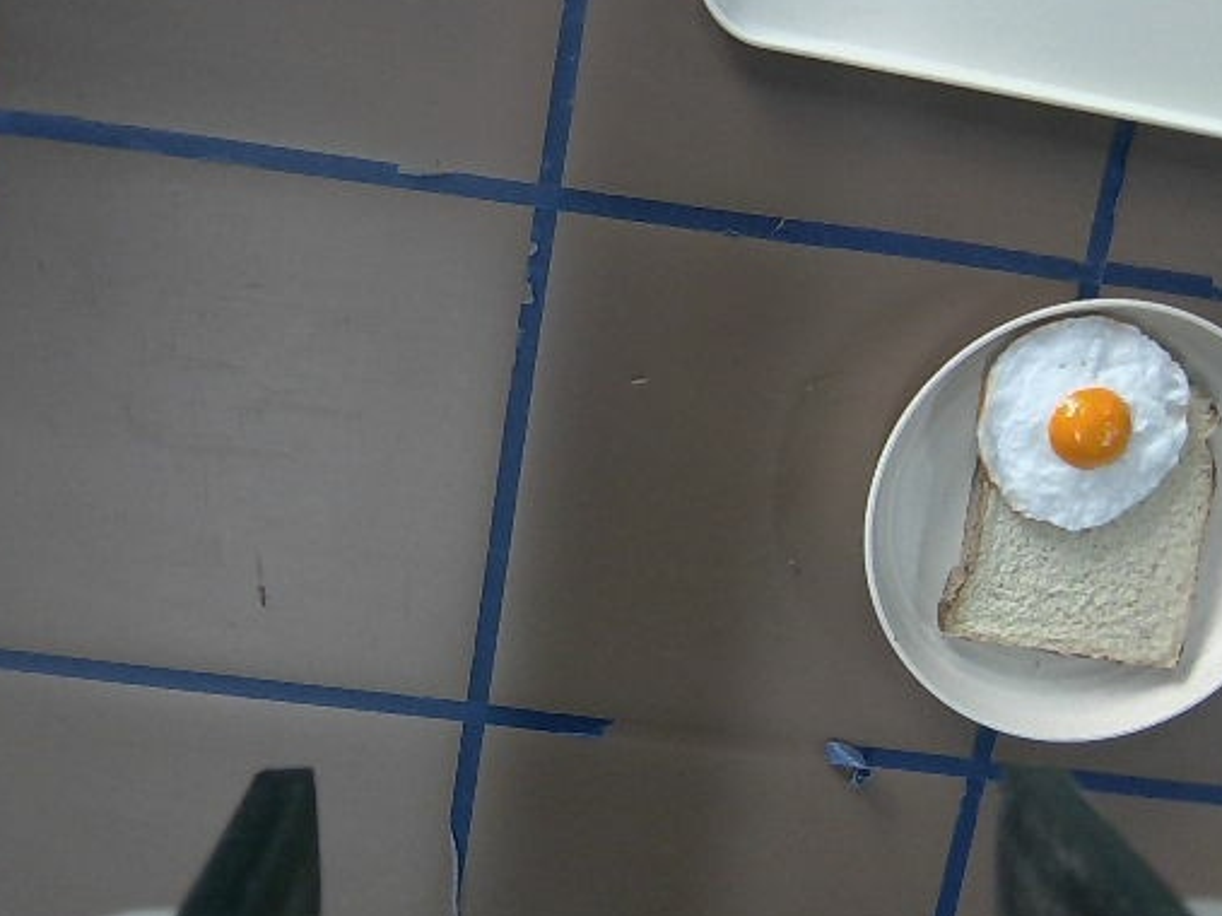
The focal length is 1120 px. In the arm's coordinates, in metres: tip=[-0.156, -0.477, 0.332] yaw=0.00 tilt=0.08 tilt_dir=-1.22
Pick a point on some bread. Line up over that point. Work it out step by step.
Bread: pixel (1102, 594)
Where the gripper would land: (568, 387)
Error right in the image ≈ 0.236 m
Error up in the image ≈ -0.094 m
Image right, in the arm's axes = (cos(yaw), sin(yaw)) = (cos(0.00), sin(0.00)) = (1.000, 0.000)
Image up, in the arm's axes = (-sin(yaw), cos(yaw)) = (0.000, 1.000)
Move = error right * image right + error up * image up = 0.236 * (1.000, 0.000) + (-0.094) * (0.000, 1.000) = (0.236, -0.094) m
Target = tip + move = (-0.156, -0.477) + (0.236, -0.094) = (0.080, -0.571) m
Distance to move = sqrt(0.236^2 + (-0.094)^2) = 0.254 m
Lined up already (within 0.02 m)? 0.254 >= 0.02, so no
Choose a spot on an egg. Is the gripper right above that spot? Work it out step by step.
Egg: pixel (1081, 420)
Where the gripper would land: (568, 387)
Error right in the image ≈ 0.212 m
Error up in the image ≈ -0.011 m
Image right, in the arm's axes = (cos(yaw), sin(yaw)) = (cos(0.00), sin(0.00)) = (1.000, 0.000)
Image up, in the arm's axes = (-sin(yaw), cos(yaw)) = (0.000, 1.000)
Move = error right * image right + error up * image up = 0.212 * (1.000, 0.000) + (-0.011) * (0.000, 1.000) = (0.212, -0.011) m
Target = tip + move = (-0.156, -0.477) + (0.212, -0.011) = (0.056, -0.488) m
Distance to move = sqrt(0.212^2 + (-0.011)^2) = 0.212 m
Lined up (within 0.02 m)? 0.212 >= 0.02, so no
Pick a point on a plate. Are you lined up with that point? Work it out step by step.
Plate: pixel (1027, 693)
Where the gripper would land: (568, 387)
Error right in the image ≈ 0.209 m
Error up in the image ≈ -0.143 m
Image right, in the arm's axes = (cos(yaw), sin(yaw)) = (cos(0.00), sin(0.00)) = (1.000, 0.000)
Image up, in the arm's axes = (-sin(yaw), cos(yaw)) = (0.000, 1.000)
Move = error right * image right + error up * image up = 0.209 * (1.000, 0.000) + (-0.143) * (0.000, 1.000) = (0.209, -0.143) m
Target = tip + move = (-0.156, -0.477) + (0.209, -0.143) = (0.053, -0.620) m
Distance to move = sqrt(0.209^2 + (-0.143)^2) = 0.253 m
Lined up (within 0.02 m)? 0.253 >= 0.02, so no
